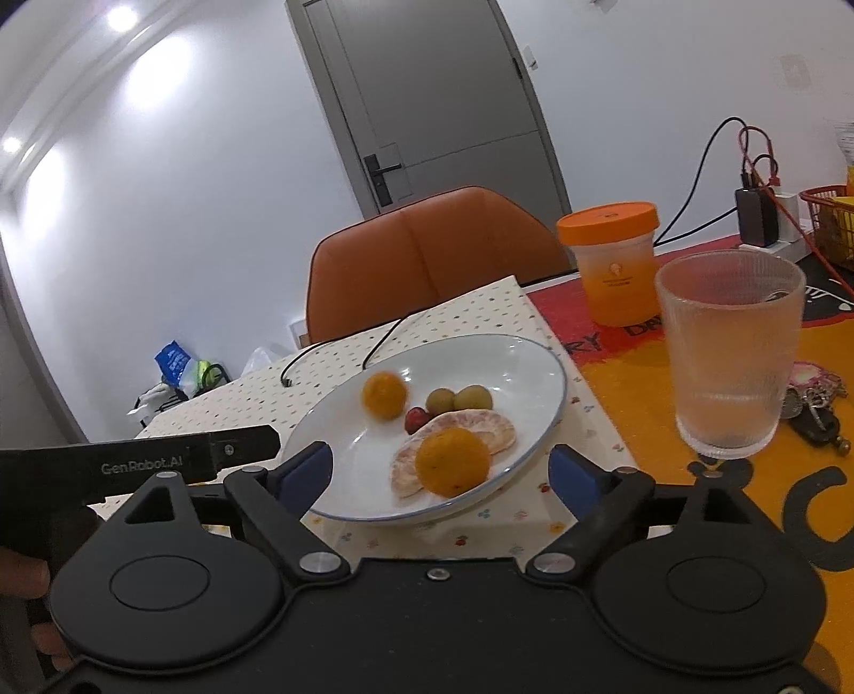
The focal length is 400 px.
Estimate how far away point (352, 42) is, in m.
1.315
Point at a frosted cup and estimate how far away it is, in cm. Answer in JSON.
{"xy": [704, 290], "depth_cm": 19.8}
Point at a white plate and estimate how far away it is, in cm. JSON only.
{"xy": [523, 377], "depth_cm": 28.9}
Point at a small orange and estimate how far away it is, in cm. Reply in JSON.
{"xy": [452, 461], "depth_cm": 20.7}
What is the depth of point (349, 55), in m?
1.339
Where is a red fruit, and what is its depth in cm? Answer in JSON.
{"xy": [416, 418], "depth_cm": 28.2}
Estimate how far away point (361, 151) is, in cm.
152.0
